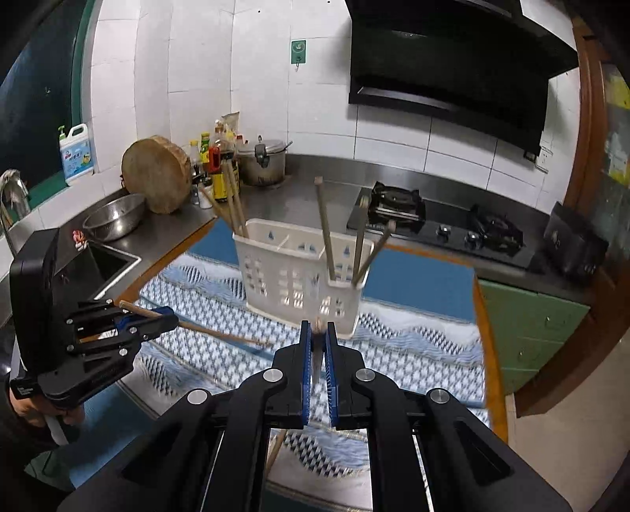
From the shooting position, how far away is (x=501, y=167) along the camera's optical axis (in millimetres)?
804

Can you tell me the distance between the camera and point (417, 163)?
0.954m

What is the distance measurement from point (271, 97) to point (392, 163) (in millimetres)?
668

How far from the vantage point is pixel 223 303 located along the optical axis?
424 millimetres

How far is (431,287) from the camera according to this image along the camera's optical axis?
0.459m

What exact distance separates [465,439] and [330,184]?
43.91 inches

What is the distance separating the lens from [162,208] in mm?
782

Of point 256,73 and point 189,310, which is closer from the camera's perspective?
point 189,310

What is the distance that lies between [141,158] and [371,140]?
3.169 feet

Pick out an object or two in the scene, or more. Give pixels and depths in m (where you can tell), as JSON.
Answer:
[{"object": "gas stove", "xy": [441, 224]}, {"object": "pot", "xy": [262, 163], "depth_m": 0.826}, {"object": "steel bowl", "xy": [114, 216]}, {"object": "sink", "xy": [102, 263]}]

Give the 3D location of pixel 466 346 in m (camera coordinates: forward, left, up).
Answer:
(0.344, -0.263, -0.136)

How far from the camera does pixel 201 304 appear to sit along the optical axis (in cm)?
41.6

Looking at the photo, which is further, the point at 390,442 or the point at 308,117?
the point at 308,117

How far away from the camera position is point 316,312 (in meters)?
0.355

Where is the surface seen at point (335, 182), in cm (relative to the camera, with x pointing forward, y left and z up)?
(109.8, -10.2, 40.5)

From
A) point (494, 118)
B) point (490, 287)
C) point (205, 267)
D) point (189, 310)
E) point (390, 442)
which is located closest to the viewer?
point (390, 442)

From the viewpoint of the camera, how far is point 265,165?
2.727 feet

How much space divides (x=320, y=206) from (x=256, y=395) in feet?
0.648
